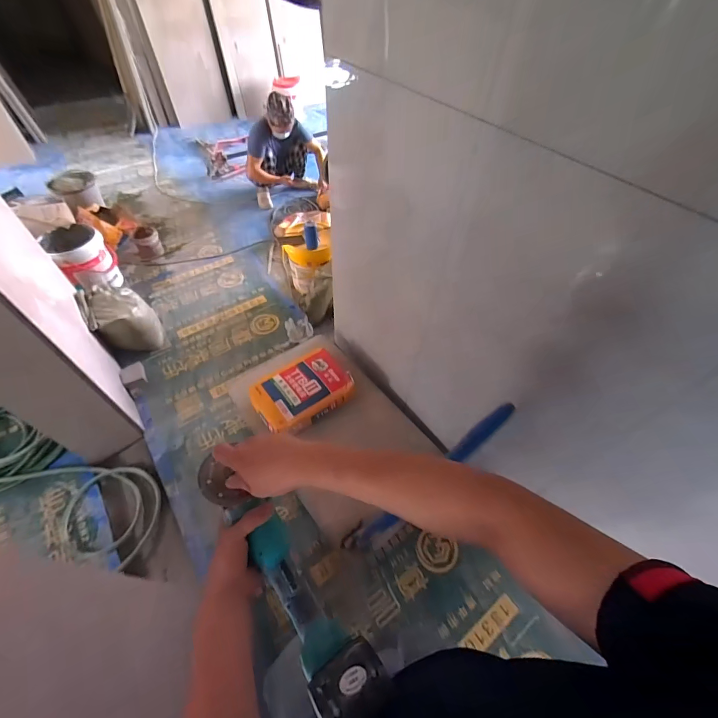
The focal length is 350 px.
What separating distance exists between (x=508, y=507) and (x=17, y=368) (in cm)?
179.2

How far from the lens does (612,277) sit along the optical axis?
0.713m

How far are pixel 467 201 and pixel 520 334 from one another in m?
0.630

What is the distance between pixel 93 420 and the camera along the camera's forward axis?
1509 mm

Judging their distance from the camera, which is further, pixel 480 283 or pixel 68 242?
pixel 68 242

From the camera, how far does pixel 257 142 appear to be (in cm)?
238.1

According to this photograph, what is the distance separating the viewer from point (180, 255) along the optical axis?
7.786 feet

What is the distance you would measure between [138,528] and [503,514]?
5.148 feet

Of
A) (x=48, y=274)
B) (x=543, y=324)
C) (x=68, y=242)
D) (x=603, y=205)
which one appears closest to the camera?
(x=603, y=205)

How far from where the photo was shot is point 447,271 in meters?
1.383

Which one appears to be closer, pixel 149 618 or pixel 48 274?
pixel 149 618

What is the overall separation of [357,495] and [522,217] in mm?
983

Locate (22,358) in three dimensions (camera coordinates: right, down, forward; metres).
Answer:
(-1.310, -0.001, 1.358)

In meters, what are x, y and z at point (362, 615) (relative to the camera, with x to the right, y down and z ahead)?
(0.013, 0.905, 1.231)

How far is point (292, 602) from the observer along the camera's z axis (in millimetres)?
448

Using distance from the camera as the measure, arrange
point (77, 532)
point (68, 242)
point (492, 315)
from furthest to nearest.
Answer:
1. point (68, 242)
2. point (77, 532)
3. point (492, 315)

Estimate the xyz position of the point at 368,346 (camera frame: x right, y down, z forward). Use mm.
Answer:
(46, -64, 1726)

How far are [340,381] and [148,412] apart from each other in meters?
0.964

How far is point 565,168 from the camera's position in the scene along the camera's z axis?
83.7cm

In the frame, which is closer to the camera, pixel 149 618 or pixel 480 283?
pixel 149 618

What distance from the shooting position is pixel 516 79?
4.699ft

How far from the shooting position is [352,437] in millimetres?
1635

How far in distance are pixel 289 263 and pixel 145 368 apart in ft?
3.234
